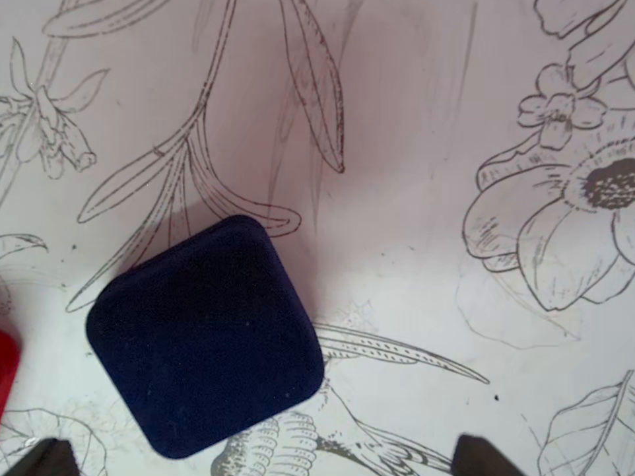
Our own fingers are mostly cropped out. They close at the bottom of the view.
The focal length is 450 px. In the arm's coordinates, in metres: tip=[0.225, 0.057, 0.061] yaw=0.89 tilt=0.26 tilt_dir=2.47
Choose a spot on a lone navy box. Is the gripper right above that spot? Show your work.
Lone navy box: at (206, 335)
Where the gripper would land: (266, 376)
Error right in the image ≈ -0.018 m
Error up in the image ≈ 0.013 m
Image right, in the arm's axes = (cos(yaw), sin(yaw)) = (cos(0.89), sin(0.89)) = (0.629, 0.777)
Image up, in the arm's axes = (-sin(yaw), cos(yaw)) = (-0.777, 0.629)
Move = error right × image right + error up × image up = -0.018 × (0.629, 0.777) + 0.013 × (-0.777, 0.629) = (-0.021, -0.006) m
Goal = tip + move = (0.225, 0.057) + (-0.021, -0.006) = (0.204, 0.051) m
Length of the move = √((-0.021)² + (-0.006)²) = 0.022 m
Lined up (within 0.02 m)? 0.022 ≥ 0.02, so no
